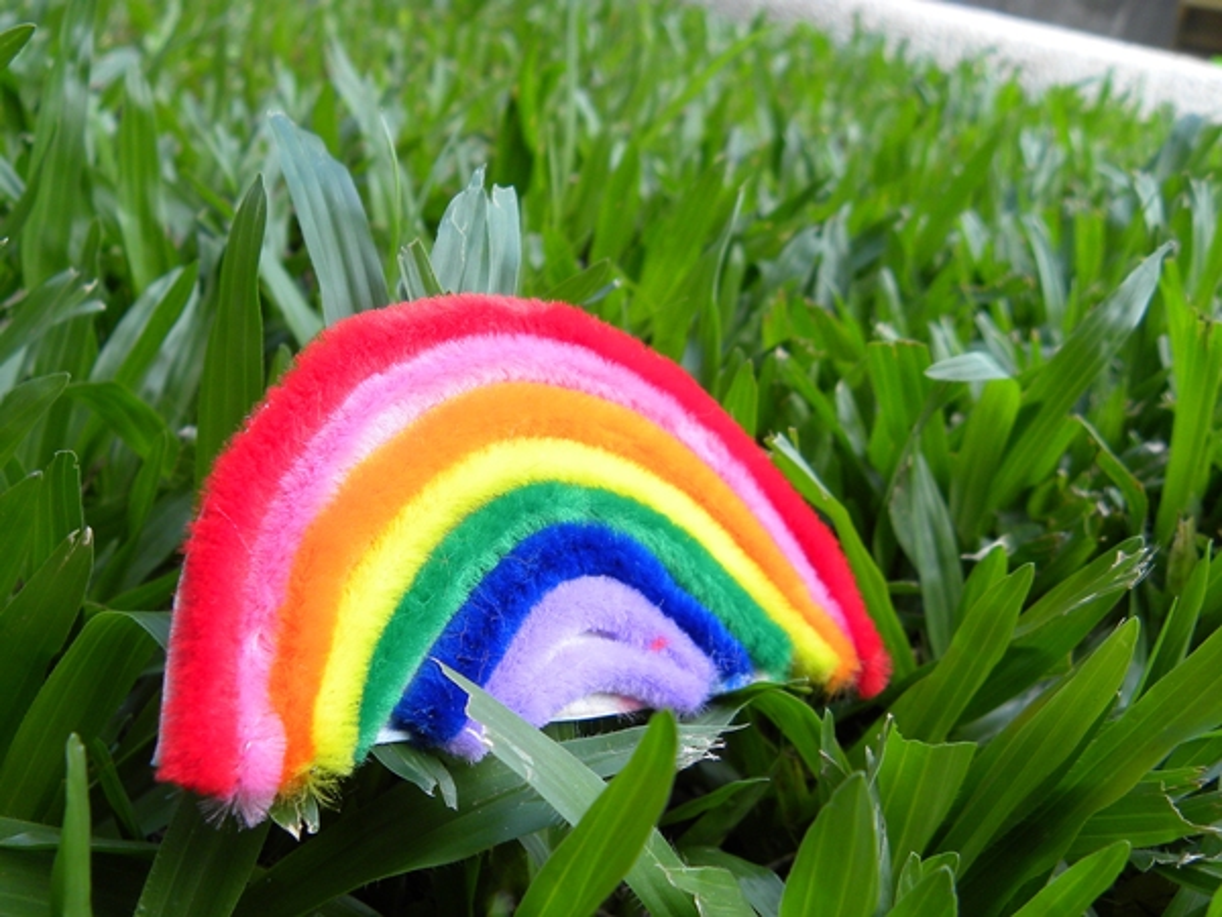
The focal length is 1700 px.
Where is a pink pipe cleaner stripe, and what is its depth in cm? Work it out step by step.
Pixel: (390, 420)
Opposite edges: (243, 598), (646, 384)
Apparent size = sqrt((646 - 243)^2 + (598 - 384)^2) = 456 px
Actual size: about 5.6 cm
Distance from the camera = focal length * actual size / apparent size = 1700 * 5.6 / 456 = 20.9 cm
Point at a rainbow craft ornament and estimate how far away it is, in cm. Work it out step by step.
Pixel: (481, 553)
Opposite edges: (176, 596), (799, 504)
Apparent size = sqrt((799 - 176)^2 + (596 - 504)^2) = 630 px
Actual size: about 7.9 cm
Distance from the camera = focal length * actual size / apparent size = 1700 * 7.9 / 630 = 21.3 cm
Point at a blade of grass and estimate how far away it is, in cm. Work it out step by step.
Pixel: (233, 337)
Opposite edges: (196, 483), (257, 178)
Apparent size = sqrt((257 - 196)^2 + (483 - 178)^2) = 311 px
Actual size: about 4.4 cm
Distance from the camera = focal length * actual size / apparent size = 1700 * 4.4 / 311 = 24.1 cm
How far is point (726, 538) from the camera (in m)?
0.24
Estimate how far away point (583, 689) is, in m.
0.22
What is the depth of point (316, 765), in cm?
19.4
